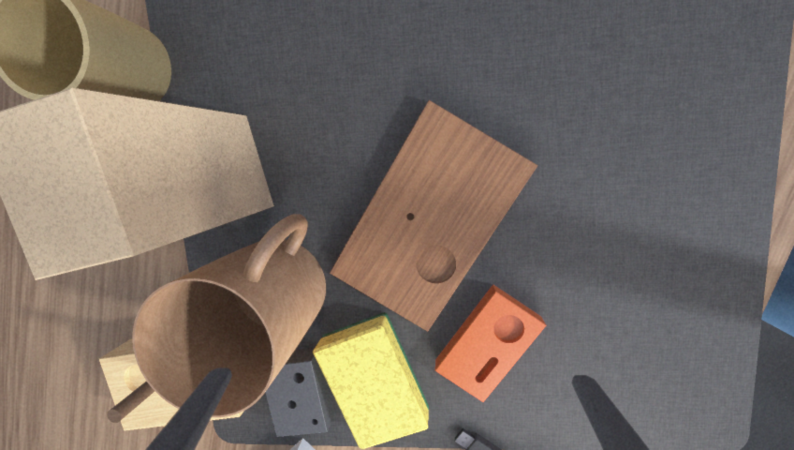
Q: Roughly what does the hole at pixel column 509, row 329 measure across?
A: 0.02 m
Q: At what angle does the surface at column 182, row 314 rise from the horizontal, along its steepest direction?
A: 89°
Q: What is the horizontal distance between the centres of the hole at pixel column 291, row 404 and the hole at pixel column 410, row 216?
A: 0.18 m
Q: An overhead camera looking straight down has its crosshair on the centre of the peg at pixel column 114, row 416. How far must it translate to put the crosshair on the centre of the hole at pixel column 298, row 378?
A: 0.10 m
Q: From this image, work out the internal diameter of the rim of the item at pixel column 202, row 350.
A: 0.08 m
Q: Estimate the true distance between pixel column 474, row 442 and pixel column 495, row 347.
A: 0.09 m
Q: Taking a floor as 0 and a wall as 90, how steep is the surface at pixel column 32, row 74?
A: 89°
